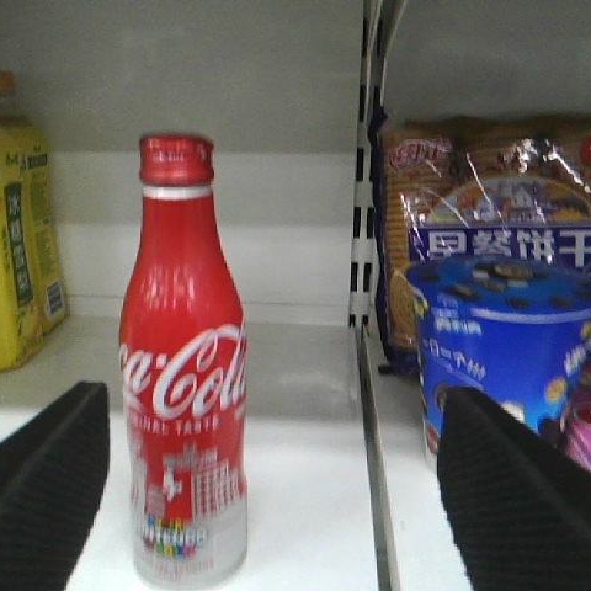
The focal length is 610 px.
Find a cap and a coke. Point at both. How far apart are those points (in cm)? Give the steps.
Cap: pixel (175, 159), depth ≈ 22.0 cm
Coke: pixel (184, 329), depth ≈ 22.6 cm
Difference across the image ≈ 6.2 cm
Depth difference = 22.6 − 22.0 = 0.6 cm
Total distance = √(difference across the image² + depth difference²) = √(6.2² + 0.6²) = 6.2 cm
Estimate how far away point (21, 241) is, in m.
0.46
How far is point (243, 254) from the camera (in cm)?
54.2
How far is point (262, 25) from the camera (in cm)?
48.6
